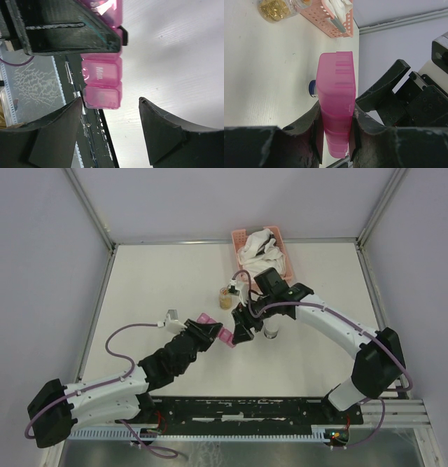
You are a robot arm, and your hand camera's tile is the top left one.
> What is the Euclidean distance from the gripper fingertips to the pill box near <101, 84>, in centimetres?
2 centimetres
